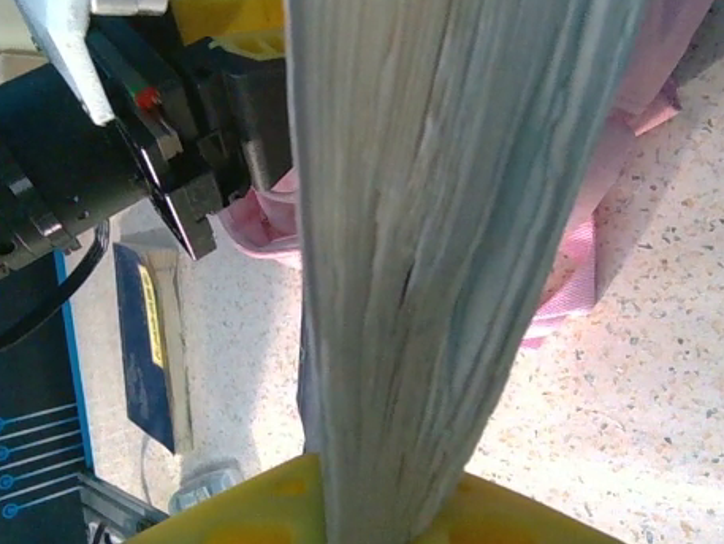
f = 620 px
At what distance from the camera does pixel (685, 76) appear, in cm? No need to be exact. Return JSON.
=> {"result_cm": 22}
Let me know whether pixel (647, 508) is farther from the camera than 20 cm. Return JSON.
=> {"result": true}
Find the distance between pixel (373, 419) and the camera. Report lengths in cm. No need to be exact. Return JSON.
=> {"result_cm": 6}
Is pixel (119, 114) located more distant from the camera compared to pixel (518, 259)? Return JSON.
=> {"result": true}
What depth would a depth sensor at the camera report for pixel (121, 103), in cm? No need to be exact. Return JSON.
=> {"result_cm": 20}
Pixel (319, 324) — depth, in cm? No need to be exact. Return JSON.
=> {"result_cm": 6}
